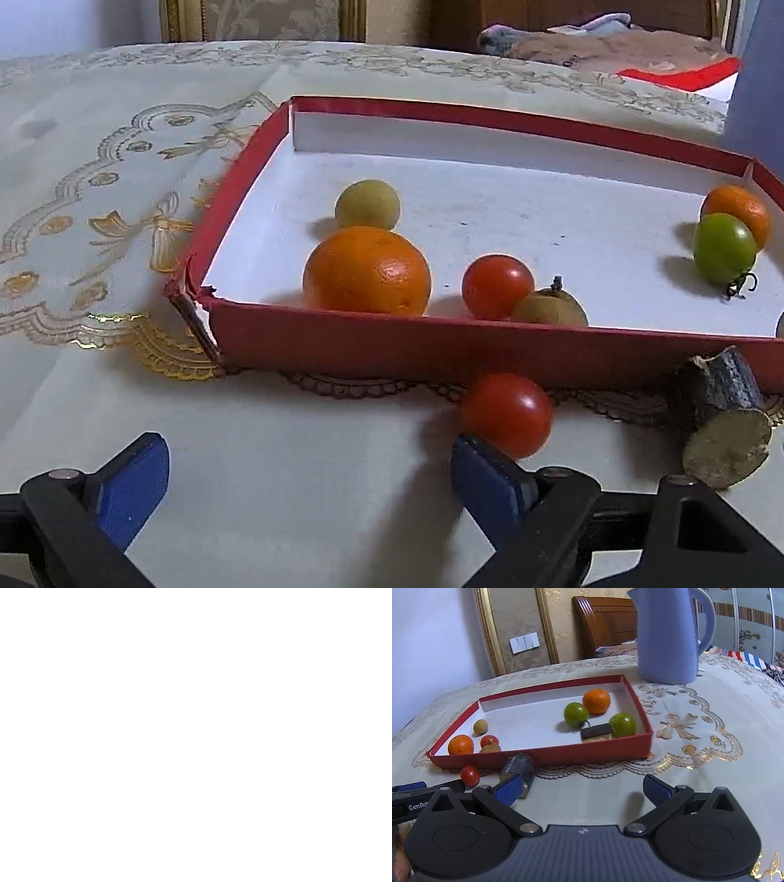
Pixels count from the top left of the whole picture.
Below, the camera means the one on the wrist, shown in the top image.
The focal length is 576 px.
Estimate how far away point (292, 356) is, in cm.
18.2
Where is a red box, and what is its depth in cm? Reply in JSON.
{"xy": [547, 349], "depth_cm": 16.6}
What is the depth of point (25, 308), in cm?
22.0
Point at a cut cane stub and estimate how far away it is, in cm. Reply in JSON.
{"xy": [720, 419], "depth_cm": 13.7}
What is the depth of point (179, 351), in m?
0.20
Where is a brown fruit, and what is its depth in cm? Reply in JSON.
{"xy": [549, 308], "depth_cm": 18.1}
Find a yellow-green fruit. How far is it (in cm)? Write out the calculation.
Position in the image: (368, 204)
Edges: (335, 203), (401, 205)
Span in the image = √((401 - 335)² + (205 - 203)²) = 66 px
Actual span ≈ 2.9 cm
Depth = focal length × actual span / span in the image = 576 × 2.9 / 66 = 25.3 cm
